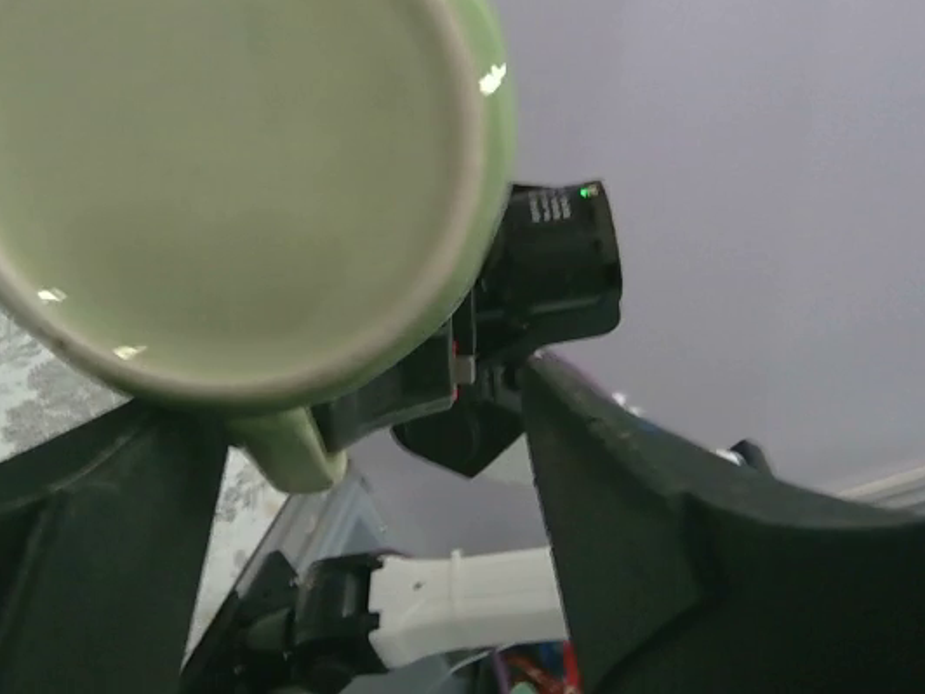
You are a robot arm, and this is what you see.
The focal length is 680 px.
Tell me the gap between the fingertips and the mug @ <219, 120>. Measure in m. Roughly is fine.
0.07 m
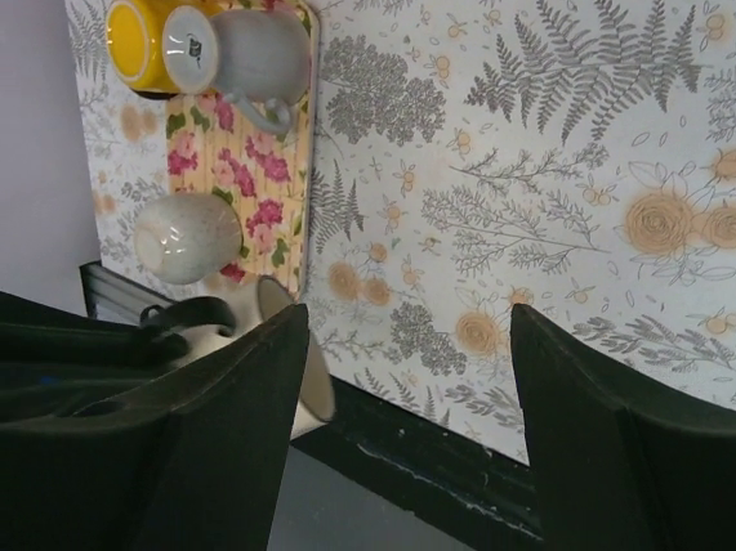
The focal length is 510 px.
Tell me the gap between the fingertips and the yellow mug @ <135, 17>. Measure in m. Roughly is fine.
0.42 m
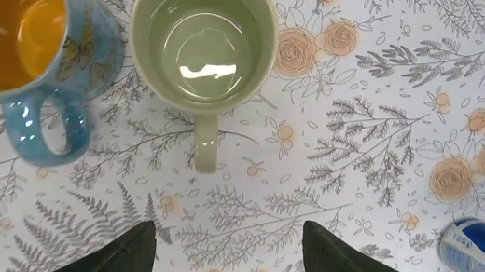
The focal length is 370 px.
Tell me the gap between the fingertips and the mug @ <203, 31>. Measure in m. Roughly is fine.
0.20 m
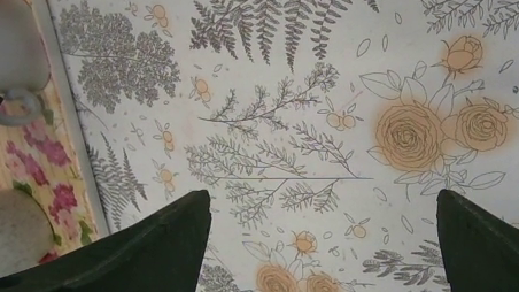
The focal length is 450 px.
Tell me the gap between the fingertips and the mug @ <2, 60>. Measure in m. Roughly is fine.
0.33 m
